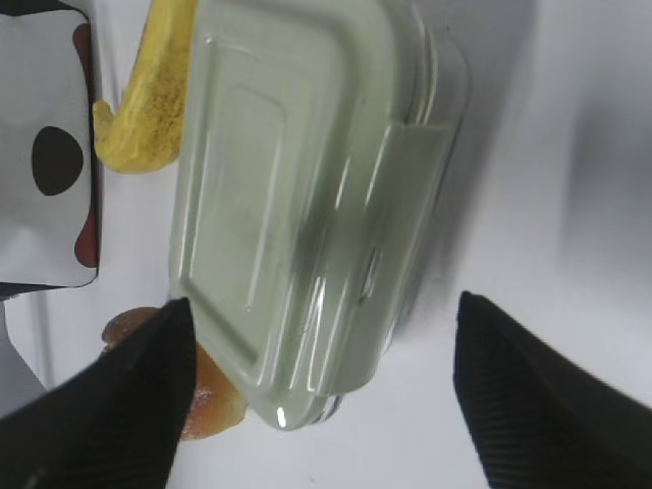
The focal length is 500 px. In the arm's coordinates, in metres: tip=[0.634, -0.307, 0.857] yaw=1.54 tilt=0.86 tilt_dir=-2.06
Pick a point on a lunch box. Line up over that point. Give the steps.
Lunch box: pixel (307, 204)
Going straight down, the gripper lands at: (473, 286)
Gap right in the picture ~ -0.018 m
Gap up in the picture ~ 0.029 m
Picture right, in the arm's axes = (cos(yaw), sin(yaw)) = (cos(1.54), sin(1.54)) = (0.031, 1.000)
Picture up, in the arm's axes = (-sin(yaw), cos(yaw)) = (-1.000, 0.031)
Move = gap right * picture right + gap up * picture up = -0.018 * (0.031, 1.000) + 0.029 * (-1.000, 0.031) = (-0.030, -0.017) m
Target = tip + move = (0.634, -0.307) + (-0.030, -0.017) = (0.604, -0.324) m
Distance to move = sqrt((-0.030)**2 + (-0.017)**2) = 0.034 m
Lined up to begin with (within 0.02 m)? 0.034 >= 0.02, so no
